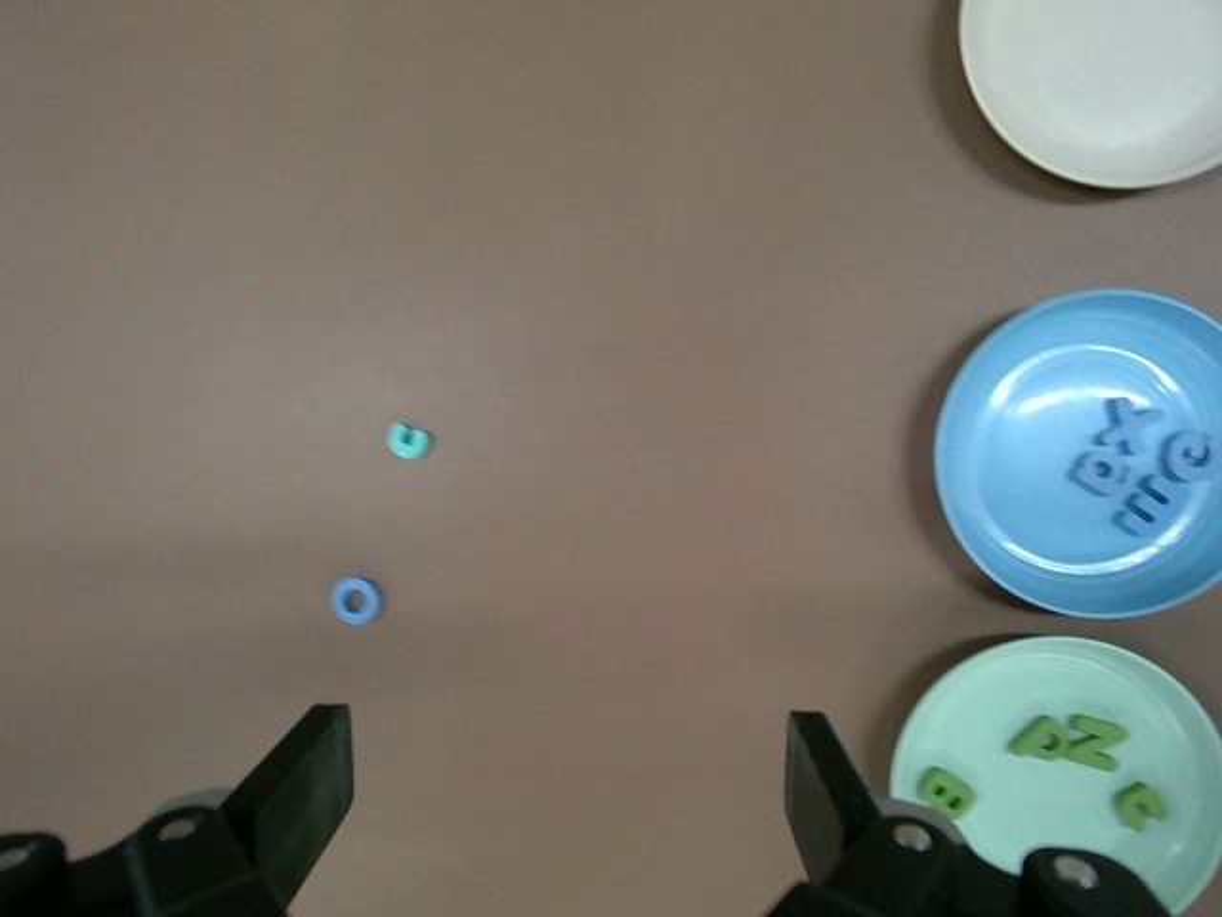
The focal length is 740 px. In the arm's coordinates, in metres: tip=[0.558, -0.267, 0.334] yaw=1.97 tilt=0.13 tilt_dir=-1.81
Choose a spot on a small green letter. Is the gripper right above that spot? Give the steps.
Small green letter: pixel (940, 791)
Where the gripper would land: (656, 553)
Error right in the picture ≈ 0.182 m
Error up in the picture ≈ -0.156 m
Picture right, in the arm's axes = (cos(yaw), sin(yaw)) = (cos(1.97), sin(1.97)) = (-0.389, 0.921)
Picture up, in the arm's axes = (-sin(yaw), cos(yaw)) = (-0.921, -0.389)
Move = error right · picture right + error up · picture up = 0.182 · (-0.389, 0.921) + (-0.156) · (-0.921, -0.389) = (0.073, 0.228) m
Goal = tip + move = (0.558, -0.267) + (0.073, 0.228) = (0.631, -0.039) m
Length of the move = √(0.073² + 0.228²) = 0.239 m
Lined up (within 0.02 m)? 0.239 ≥ 0.02, so no
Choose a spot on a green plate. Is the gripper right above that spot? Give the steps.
Green plate: pixel (1003, 746)
Where the gripper would land: (656, 553)
Error right in the picture ≈ 0.222 m
Error up in the picture ≈ -0.126 m
Picture right, in the arm's axes = (cos(yaw), sin(yaw)) = (cos(1.97), sin(1.97)) = (-0.389, 0.921)
Picture up, in the arm's axes = (-sin(yaw), cos(yaw)) = (-0.921, -0.389)
Move = error right · picture right + error up · picture up = 0.222 · (-0.389, 0.921) + (-0.126) · (-0.921, -0.389) = (0.030, 0.253) m
Goal = tip + move = (0.558, -0.267) + (0.030, 0.253) = (0.588, -0.014) m
Length of the move = √(0.030² + 0.253²) = 0.255 m
Lined up (within 0.02 m)? 0.255 ≥ 0.02, so no
